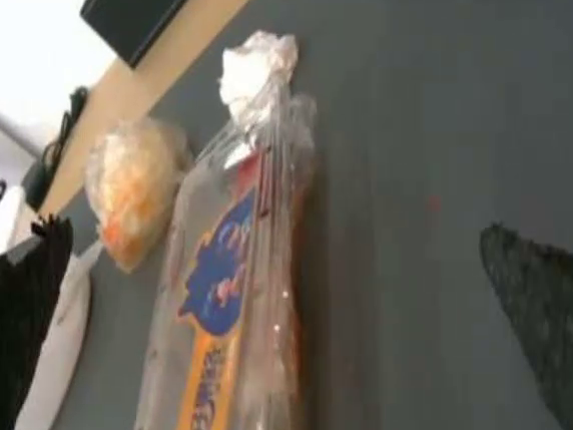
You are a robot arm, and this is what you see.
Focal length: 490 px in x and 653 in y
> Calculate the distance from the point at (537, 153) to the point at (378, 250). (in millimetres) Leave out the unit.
73
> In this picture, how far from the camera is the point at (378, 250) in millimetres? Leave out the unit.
242
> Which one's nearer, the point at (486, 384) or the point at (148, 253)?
point at (486, 384)
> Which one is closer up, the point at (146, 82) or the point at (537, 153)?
point at (537, 153)
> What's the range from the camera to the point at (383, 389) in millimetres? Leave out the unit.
211
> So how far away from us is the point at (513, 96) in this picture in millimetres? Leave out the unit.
223
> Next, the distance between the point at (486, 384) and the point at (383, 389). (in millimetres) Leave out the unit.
42
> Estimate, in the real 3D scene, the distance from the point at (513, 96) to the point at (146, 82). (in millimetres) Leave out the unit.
513
